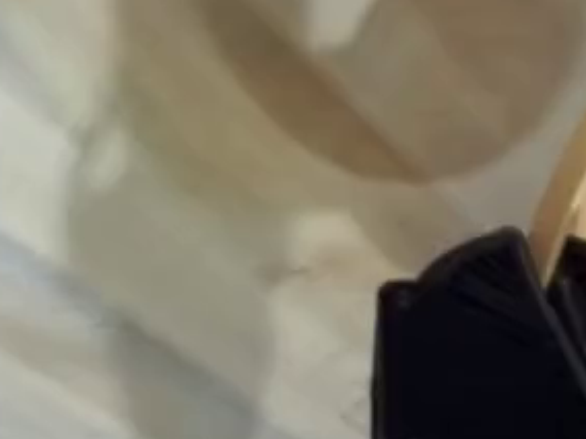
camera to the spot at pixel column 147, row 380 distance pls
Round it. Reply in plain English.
Looks like 35cm.
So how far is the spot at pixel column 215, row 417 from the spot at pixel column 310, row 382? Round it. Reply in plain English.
The distance is about 5cm.
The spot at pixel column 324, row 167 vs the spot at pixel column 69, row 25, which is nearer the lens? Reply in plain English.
I'd say the spot at pixel column 69, row 25.
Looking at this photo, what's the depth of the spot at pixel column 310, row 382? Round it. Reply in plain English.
It's 37cm away.
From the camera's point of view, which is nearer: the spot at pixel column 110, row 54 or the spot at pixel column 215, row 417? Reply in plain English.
The spot at pixel column 110, row 54 sits closer.
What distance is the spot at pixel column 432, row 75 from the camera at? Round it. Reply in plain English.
Looks like 32cm.
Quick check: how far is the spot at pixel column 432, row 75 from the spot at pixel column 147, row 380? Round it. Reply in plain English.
The distance is about 19cm.
